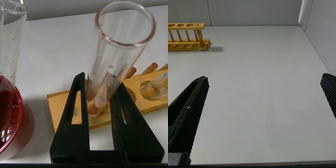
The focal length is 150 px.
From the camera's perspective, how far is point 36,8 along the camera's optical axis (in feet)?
0.882

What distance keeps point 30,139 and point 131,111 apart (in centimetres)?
15.8

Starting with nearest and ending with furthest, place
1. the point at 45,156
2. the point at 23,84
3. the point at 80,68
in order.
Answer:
the point at 45,156 < the point at 23,84 < the point at 80,68

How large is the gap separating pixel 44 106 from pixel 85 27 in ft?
0.550

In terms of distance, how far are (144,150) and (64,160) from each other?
3.6cm

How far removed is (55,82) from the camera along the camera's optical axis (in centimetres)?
23.7

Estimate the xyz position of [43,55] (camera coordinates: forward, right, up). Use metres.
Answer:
(0.253, -0.069, 0.048)

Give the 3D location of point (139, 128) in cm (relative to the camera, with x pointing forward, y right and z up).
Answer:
(7.7, 2.9, -2.3)

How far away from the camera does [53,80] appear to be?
0.238m

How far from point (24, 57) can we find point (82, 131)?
20.7 centimetres

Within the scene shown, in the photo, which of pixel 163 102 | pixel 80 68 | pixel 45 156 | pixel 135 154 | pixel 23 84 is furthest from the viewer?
pixel 80 68

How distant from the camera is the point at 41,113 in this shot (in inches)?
8.50

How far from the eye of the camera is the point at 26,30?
26.9cm

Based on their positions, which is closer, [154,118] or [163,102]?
[163,102]

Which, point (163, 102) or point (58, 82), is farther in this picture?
point (58, 82)

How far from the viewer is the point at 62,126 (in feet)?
0.263

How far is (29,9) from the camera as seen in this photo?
268 millimetres

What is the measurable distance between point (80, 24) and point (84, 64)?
0.293 ft

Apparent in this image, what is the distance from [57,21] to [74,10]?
43mm

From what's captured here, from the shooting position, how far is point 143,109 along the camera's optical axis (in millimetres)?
144

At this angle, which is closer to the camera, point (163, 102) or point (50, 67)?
point (163, 102)

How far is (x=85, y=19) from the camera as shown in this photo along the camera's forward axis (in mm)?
295

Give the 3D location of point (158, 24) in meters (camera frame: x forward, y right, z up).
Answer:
(0.314, 0.157, 0.126)
